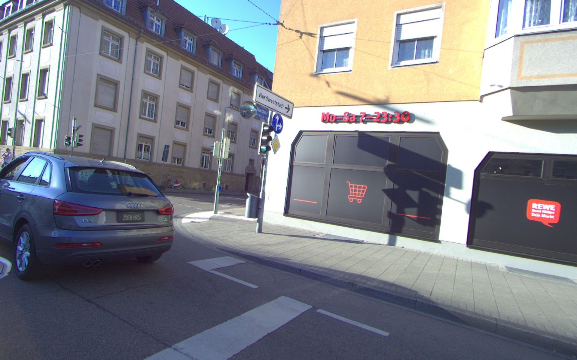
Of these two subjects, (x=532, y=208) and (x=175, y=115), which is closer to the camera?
(x=532, y=208)

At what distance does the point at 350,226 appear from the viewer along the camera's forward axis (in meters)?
9.31

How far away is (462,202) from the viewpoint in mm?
7887

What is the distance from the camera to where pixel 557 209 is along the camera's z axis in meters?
7.00

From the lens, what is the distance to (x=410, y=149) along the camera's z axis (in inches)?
340

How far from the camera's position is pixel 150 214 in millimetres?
4002

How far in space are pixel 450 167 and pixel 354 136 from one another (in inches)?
114

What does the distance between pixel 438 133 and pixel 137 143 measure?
2263 cm

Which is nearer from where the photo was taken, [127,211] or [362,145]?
[127,211]

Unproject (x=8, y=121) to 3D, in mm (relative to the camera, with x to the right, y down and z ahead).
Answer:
(-22217, -5023, 23414)

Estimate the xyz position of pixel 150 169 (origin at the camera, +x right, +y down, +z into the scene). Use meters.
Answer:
(-11.65, -1.51, 24.83)

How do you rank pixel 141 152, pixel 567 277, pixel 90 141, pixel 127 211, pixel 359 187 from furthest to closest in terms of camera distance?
pixel 141 152 > pixel 90 141 > pixel 359 187 > pixel 567 277 > pixel 127 211

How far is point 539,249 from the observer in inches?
281

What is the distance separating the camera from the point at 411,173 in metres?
8.60

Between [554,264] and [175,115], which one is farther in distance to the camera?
[175,115]

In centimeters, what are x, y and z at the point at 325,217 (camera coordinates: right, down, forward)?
(118, 93, 983)

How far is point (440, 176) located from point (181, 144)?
945 inches

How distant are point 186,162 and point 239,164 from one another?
734cm

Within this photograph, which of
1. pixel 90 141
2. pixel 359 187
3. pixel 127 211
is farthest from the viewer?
pixel 90 141

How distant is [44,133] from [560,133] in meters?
26.4

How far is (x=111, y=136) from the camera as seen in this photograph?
22.2 metres

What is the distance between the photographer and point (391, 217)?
8811mm

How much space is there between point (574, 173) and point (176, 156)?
2655cm
